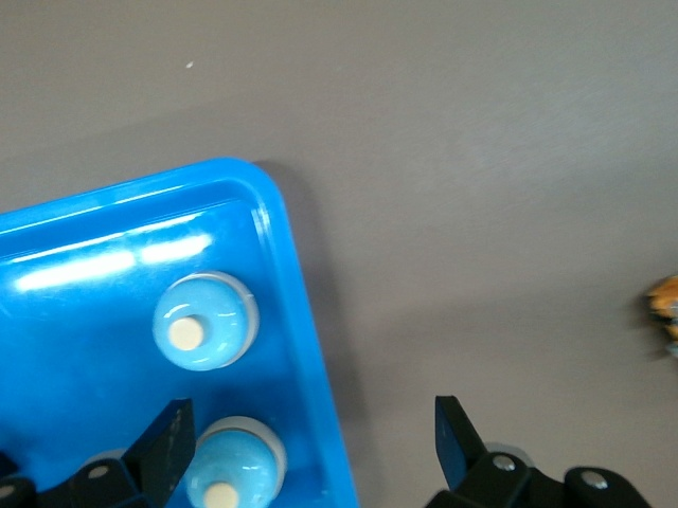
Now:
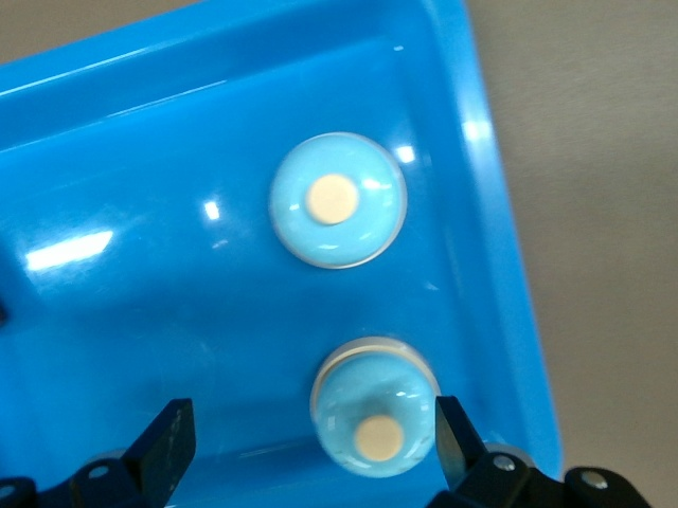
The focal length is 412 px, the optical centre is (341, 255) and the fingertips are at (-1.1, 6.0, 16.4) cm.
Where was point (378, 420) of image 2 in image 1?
[221, 484]
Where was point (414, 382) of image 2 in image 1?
[253, 455]
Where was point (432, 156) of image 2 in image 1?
[275, 281]
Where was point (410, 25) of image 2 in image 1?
[250, 196]
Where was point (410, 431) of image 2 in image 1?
[246, 492]
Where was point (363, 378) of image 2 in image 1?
[215, 451]
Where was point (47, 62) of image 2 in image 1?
out of view
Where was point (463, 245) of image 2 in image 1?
[296, 351]
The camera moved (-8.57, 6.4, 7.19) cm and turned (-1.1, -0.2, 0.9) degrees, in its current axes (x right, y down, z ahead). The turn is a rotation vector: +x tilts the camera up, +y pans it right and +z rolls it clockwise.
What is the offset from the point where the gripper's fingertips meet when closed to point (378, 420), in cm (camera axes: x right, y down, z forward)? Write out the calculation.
In image 1: (221, 484)
Lens distortion: small
Corrected for the turn = (221, 484) rotated by (1.1, 0.2, -0.9) degrees = (227, 475)
Shift in x = 227 - 378 = -151 px
Pixels from centre = 227 - 341 = -114 px
Depth = (focal length * move right - pixels from centre * move ahead) / shift = (412 * (-8.57) - (-114) * 7.19) / (-151) = (-3530.84 - (-819.66)) / (-151) = -2711.18 / (-151) = 18.0 cm
Right of the camera = (x - centre x) * depth / focal length = (378 - 341) * 18.0 / 412 = 1.6 cm
Down from the camera = (y - centre y) * depth / focal length = (420 - 255) * 18.0 / 412 = 7.2 cm
From the fingertips = (right, down, depth) - fingertips = (1.6, 7.2, 18.0) - (-1.1, 6.0, 16.4) = (2.7, 1.2, 1.6) cm
Would the fingertips close on that exact spot? maybe
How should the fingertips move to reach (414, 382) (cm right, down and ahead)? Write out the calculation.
In image 1: (253, 455)
Lens distortion: small
Corrected for the turn = (253, 455) rotated by (1.1, 0.2, -0.9) degrees = (258, 447)
Shift in x = 258 - 414 = -156 px
Pixels from centre = 258 - 341 = -83 px
Depth = (focal length * move right - pixels from centre * move ahead) / shift = (412 * (-8.57) - (-83) * 7.19) / (-156) = (-3530.84 - (-596.77)) / (-156) = -2934.07 / (-156) = 18.8 cm
Right of the camera = (x - centre x) * depth / focal length = (414 - 341) * 18.8 / 412 = 3.3 cm
Down from the camera = (y - centre y) * depth / focal length = (382 - 255) * 18.8 / 412 = 5.8 cm
From the fingertips = (right, down, depth) - fingertips = (3.3, 5.8, 18.8) - (-1.1, 6.0, 16.4) = (4.4, -0.2, 2.4) cm
Would the fingertips close on that exact spot? no
